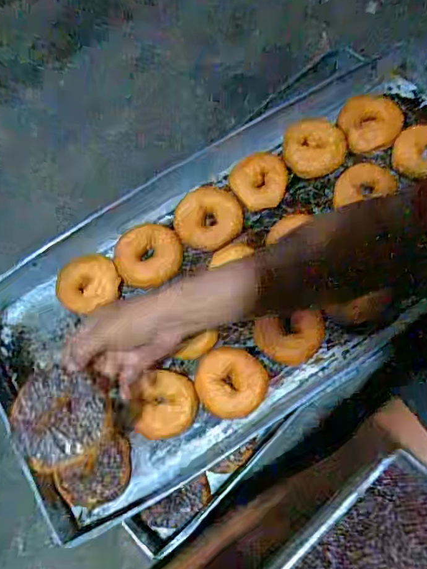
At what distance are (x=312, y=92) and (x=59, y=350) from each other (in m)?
0.535

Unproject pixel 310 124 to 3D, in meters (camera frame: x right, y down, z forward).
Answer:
(0.156, -0.257, 0.758)

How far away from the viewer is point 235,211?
746 mm

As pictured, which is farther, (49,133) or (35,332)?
(35,332)

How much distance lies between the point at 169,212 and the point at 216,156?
11.6cm

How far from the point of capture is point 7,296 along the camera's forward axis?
0.733 metres

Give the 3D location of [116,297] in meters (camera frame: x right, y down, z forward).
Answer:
(-0.140, 0.018, 0.715)

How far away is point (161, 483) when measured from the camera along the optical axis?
2.064 feet

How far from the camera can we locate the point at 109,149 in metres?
0.680

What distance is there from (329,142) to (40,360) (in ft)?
1.842

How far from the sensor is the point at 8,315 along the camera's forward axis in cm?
73.6

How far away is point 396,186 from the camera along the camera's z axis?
74.3cm

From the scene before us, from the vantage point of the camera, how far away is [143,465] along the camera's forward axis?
2.090 ft

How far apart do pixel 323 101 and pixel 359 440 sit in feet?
1.657

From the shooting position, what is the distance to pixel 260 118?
0.711 m

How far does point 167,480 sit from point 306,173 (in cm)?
49.5

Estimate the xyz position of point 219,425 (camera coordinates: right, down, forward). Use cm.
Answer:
(1.0, 18.9, 64.5)

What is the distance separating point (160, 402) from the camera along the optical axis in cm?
64.5

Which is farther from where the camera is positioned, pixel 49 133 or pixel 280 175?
pixel 280 175

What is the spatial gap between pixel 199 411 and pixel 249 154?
409mm

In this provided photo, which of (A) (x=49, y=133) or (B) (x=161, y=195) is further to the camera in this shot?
(B) (x=161, y=195)
